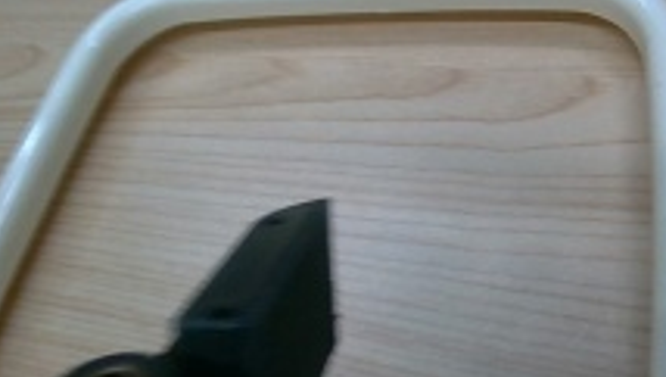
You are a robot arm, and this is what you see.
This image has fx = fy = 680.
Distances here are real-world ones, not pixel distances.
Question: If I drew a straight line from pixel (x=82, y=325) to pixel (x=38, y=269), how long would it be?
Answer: The distance is about 2.3 cm.

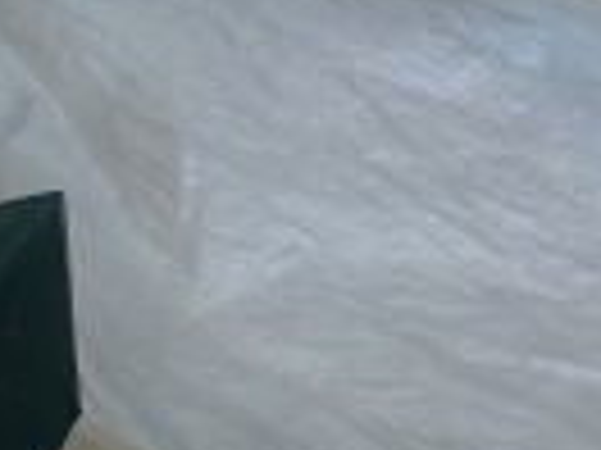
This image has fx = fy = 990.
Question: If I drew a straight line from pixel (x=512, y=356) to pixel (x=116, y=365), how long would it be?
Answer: The distance is about 6.2 cm.

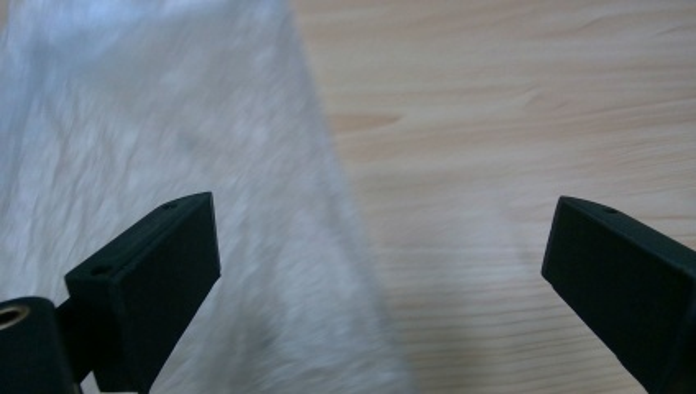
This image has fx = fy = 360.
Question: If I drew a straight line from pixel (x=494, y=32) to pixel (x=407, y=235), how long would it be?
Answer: The distance is about 14.1 cm.

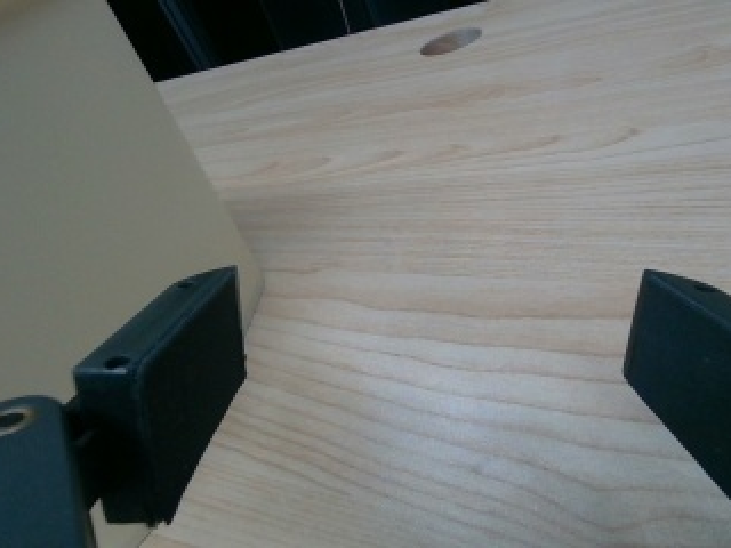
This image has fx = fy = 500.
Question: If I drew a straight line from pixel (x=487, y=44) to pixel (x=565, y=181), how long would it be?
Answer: The distance is about 19.4 cm.

